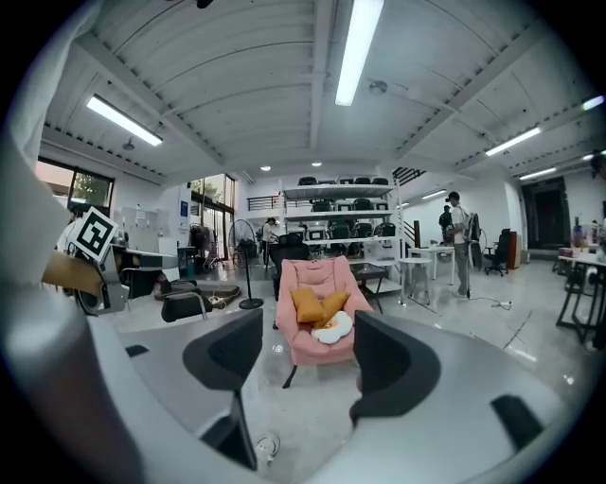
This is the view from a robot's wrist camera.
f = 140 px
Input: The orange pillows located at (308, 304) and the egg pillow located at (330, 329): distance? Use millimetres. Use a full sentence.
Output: The distance of the orange pillows located at (308, 304) from the egg pillow located at (330, 329) is about 222 mm.
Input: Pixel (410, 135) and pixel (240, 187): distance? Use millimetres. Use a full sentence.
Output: The distance of pixel (410, 135) from pixel (240, 187) is about 8183 mm.
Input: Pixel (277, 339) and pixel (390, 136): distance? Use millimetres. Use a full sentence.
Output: The distance of pixel (277, 339) from pixel (390, 136) is about 3674 mm.
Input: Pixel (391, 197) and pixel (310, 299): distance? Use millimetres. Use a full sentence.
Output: The distance of pixel (391, 197) from pixel (310, 299) is about 2447 mm.
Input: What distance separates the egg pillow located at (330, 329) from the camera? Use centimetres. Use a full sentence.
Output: Seen from the camera, the egg pillow located at (330, 329) lies at a depth of 82.9 cm.
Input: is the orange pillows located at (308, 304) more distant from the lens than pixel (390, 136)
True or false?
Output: false
